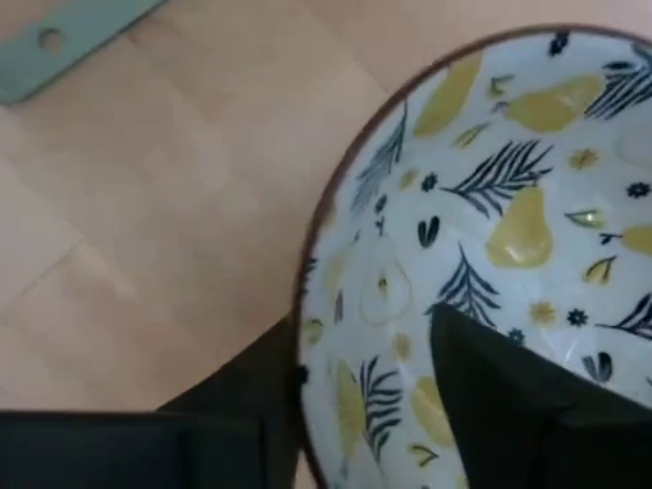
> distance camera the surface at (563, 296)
12.8 centimeters
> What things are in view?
A patterned white bowl, part of a flat grey-green object with a hole, black gripper fingers and a light wood-look surface.
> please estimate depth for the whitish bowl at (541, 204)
12.5 centimeters
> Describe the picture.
Seen from above, black gripper fingers straddle the brown rim of a white bowl decorated with yellow pears and dark leaves, on a light wood-look surface.
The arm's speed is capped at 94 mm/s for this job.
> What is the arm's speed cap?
The arm's speed is capped at 94 mm/s.
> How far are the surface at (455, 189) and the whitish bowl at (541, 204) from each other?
2.7 centimeters
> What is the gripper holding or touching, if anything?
Its fingers are on either side of the bowl's rim, though it isn't clear whether they are gripping it.
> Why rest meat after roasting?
Resting helps the meat keep more of its juices when it is cut.
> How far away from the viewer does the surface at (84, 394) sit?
12.2 centimeters
